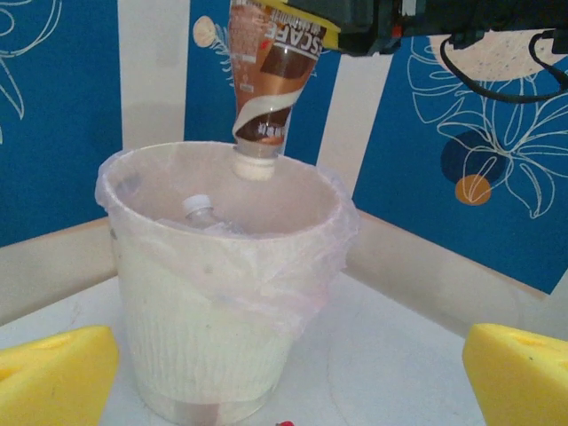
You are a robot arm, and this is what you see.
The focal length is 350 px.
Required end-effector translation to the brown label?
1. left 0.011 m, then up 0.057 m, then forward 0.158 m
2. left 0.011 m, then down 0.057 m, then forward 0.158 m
1
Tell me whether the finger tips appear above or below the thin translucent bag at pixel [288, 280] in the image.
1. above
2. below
2
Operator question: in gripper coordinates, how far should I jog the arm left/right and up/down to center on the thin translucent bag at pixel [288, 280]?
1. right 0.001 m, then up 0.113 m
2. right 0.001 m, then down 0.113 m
2
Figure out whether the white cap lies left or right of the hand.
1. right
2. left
2
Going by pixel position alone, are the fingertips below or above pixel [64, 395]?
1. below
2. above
2
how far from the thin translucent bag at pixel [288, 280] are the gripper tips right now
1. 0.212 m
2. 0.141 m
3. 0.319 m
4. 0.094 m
1
